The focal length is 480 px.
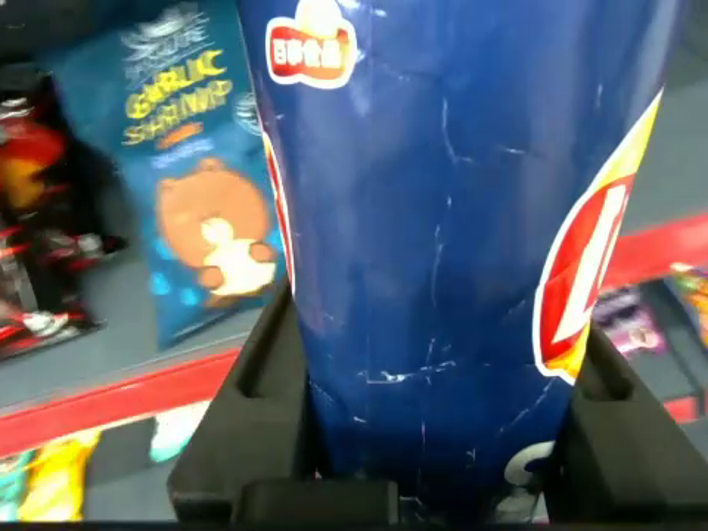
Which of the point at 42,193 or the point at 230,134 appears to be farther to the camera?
the point at 42,193

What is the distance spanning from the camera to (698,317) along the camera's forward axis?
0.652 m

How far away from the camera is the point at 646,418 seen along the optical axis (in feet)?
0.201

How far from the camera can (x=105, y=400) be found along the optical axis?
1.392ft

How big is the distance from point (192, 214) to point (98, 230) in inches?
9.12

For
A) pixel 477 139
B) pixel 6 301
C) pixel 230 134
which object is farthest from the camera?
pixel 6 301

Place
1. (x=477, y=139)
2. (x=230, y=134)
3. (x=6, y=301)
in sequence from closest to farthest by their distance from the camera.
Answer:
1. (x=477, y=139)
2. (x=230, y=134)
3. (x=6, y=301)

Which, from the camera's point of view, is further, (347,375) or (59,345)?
(59,345)

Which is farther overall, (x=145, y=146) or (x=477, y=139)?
(x=145, y=146)

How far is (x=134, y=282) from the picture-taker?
484 millimetres

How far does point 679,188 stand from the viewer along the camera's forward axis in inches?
13.51

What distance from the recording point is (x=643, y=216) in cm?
33.8

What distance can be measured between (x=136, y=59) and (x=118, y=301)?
8.79 inches

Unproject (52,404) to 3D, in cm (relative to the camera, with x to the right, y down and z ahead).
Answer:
(-26.1, 12.2, 43.1)

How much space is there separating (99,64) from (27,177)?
0.166m

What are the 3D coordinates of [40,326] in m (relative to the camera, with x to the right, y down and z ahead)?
(-0.274, 0.054, 0.437)

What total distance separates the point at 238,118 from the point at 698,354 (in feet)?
2.257

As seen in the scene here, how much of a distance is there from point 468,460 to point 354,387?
0.019 meters

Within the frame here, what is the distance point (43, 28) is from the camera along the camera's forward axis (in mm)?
484

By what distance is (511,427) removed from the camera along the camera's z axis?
6.1 cm

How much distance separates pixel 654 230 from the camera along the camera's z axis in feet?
1.082

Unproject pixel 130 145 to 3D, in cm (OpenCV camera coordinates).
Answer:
(-16.3, -8.9, 36.4)
